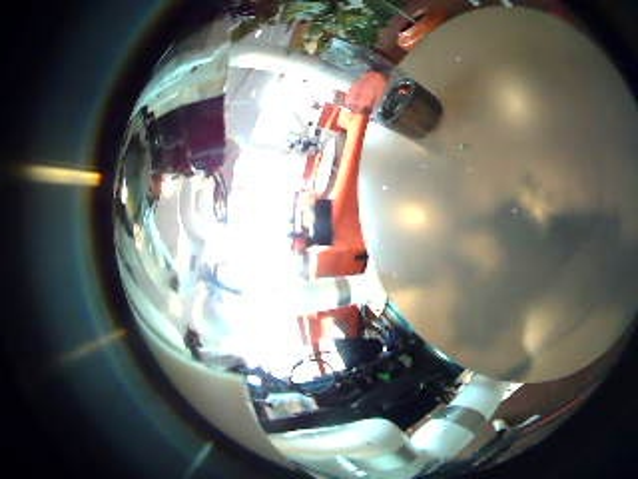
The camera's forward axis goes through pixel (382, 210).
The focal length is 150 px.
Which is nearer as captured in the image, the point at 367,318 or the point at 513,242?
the point at 513,242

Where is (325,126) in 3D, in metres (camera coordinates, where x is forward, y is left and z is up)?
(2.893, 1.257, 1.851)

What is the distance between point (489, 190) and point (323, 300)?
46.1 cm

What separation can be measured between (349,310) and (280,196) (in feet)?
13.858

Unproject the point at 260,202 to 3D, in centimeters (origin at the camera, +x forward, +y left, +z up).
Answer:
(385.9, 386.6, 26.6)

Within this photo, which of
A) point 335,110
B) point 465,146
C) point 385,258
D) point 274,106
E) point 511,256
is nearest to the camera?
point 511,256

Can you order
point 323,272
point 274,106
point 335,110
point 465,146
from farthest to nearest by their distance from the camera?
point 274,106 > point 335,110 > point 323,272 > point 465,146

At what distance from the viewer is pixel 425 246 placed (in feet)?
0.914

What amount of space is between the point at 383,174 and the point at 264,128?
546.8 centimetres

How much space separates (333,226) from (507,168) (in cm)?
109.8

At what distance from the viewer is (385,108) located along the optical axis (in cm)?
29.0

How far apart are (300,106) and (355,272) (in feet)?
16.923

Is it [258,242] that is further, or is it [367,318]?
[258,242]

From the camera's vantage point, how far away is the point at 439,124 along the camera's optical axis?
0.898 feet

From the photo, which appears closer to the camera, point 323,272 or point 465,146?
point 465,146

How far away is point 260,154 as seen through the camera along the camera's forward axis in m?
3.678

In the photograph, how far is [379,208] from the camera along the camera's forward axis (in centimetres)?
41.8

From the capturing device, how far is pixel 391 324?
1.398 feet

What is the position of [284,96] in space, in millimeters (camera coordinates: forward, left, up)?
(3363, 3101, 3573)

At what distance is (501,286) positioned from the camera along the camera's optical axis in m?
0.159

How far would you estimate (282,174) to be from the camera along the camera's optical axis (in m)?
4.191

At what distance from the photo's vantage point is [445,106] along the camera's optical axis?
0.261 meters

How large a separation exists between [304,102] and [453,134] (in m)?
5.561
